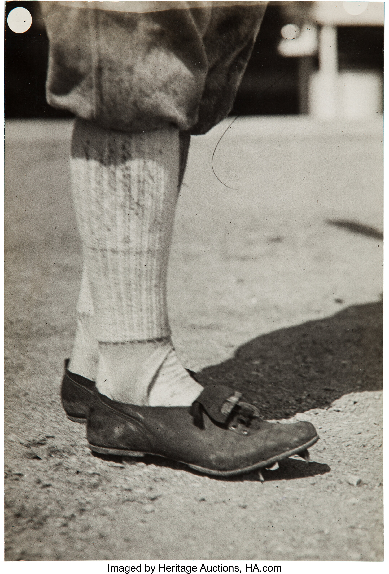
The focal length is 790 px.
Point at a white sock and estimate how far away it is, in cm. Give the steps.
Location: (130, 252)
Opposite edges: (119, 133), (142, 402)
Size in pixels = √((142 − 119)² + (402 − 133)²) = 270 px
Physical size ≈ 33.4 cm
Distance = focal length × physical size ÷ size in pixels = 790 × 33.4 ÷ 270 = 97.7 cm
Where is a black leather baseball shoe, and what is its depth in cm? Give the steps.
Location: (197, 433)
Opposite edges: (88, 425), (314, 442)
Size in pixels = √((314 − 88)² + (442 − 425)²) = 227 px
Physical size ≈ 28.4 cm
Distance = focal length × physical size ÷ size in pixels = 790 × 28.4 ÷ 227 = 98.8 cm
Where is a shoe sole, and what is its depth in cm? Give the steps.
Location: (202, 469)
Opposite edges: (90, 448), (314, 443)
Size in pixels = √((314 − 90)² + (448 − 443)²) = 224 px
Physical size ≈ 27.9 cm
Distance = focal length × physical size ÷ size in pixels = 790 × 27.9 ÷ 224 = 98.4 cm
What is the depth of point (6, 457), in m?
1.034
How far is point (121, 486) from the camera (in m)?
0.984
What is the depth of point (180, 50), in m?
0.919
